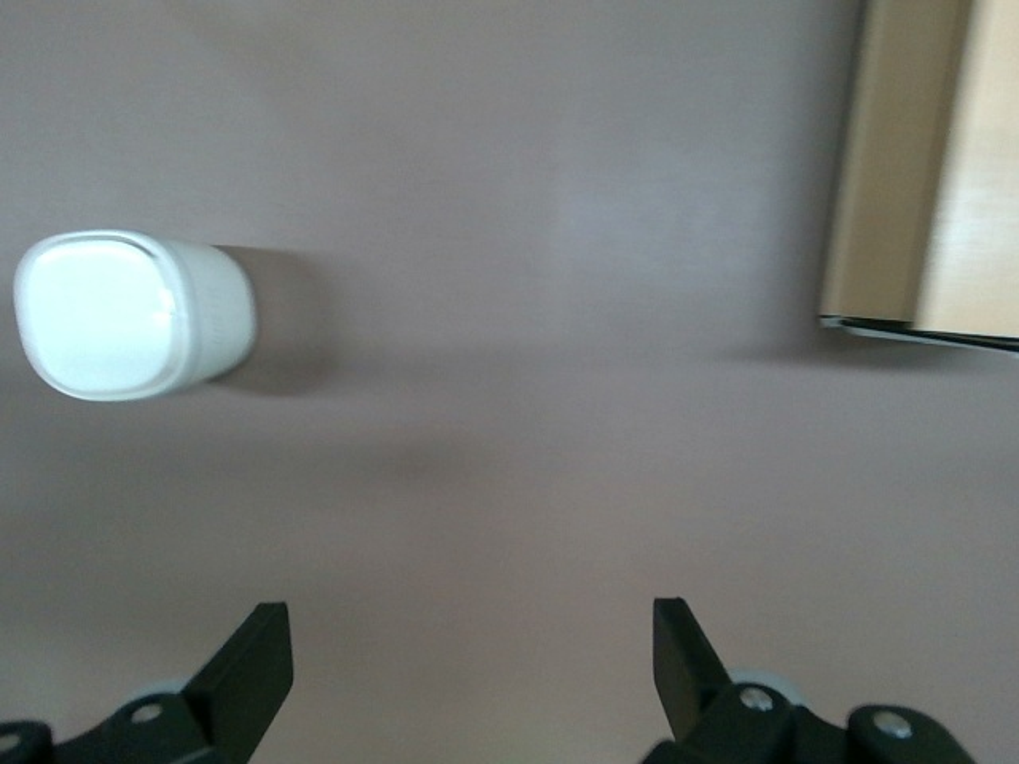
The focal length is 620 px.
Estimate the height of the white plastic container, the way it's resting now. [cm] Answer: 13.0
